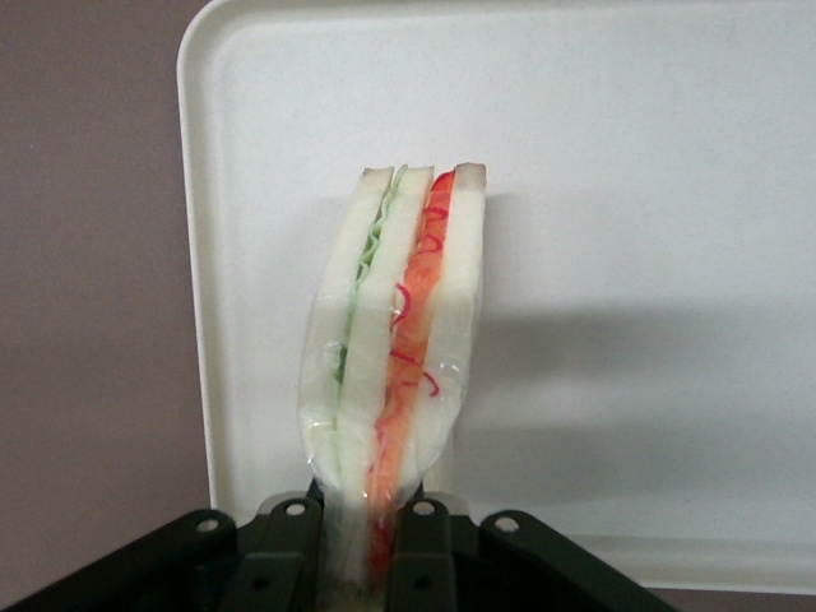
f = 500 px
The breadth of the triangular white-bread sandwich at pixel column 389, row 337 is about 4.6 centimeters.
The true length of the triangular white-bread sandwich at pixel column 389, row 337, not its pixel size, is 12.8 centimeters.
